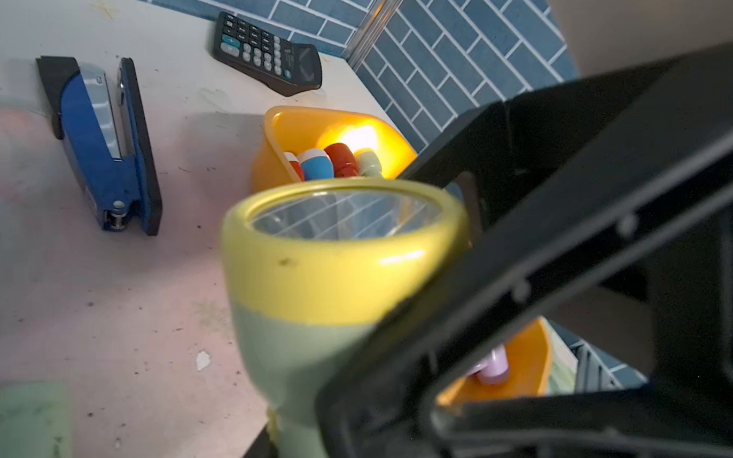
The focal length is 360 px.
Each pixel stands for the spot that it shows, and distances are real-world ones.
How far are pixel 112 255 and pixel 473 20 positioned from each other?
0.641m

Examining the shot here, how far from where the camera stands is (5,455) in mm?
150

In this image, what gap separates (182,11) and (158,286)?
16.04 inches

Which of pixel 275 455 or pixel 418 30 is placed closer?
pixel 275 455

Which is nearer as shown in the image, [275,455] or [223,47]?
[275,455]

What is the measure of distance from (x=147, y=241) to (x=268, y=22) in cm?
45.6

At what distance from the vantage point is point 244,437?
0.233 metres

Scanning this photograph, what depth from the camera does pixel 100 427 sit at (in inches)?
7.67

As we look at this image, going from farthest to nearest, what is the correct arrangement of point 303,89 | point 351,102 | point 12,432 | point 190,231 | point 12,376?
point 351,102 > point 303,89 > point 190,231 > point 12,376 > point 12,432

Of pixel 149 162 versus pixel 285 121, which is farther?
pixel 285 121

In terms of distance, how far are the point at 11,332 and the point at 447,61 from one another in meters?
0.680

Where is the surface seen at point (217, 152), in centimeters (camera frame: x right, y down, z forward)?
(-14.8, -7.1, 36.0)

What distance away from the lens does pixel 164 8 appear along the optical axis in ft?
1.441

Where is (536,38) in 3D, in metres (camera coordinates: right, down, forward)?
(0.285, -0.299, 0.585)

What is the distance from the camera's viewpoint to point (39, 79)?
0.935 ft

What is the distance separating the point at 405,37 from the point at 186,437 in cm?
69.7

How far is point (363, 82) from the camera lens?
76.5 centimetres

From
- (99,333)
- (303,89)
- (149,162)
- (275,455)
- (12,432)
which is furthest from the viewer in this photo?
(303,89)

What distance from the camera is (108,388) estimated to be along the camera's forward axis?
206mm

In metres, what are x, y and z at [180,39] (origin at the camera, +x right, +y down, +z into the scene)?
(-0.220, -0.211, 0.425)

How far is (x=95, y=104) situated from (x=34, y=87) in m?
0.059

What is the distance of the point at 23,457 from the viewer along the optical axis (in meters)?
0.152

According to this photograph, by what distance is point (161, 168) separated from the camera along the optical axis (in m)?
0.308
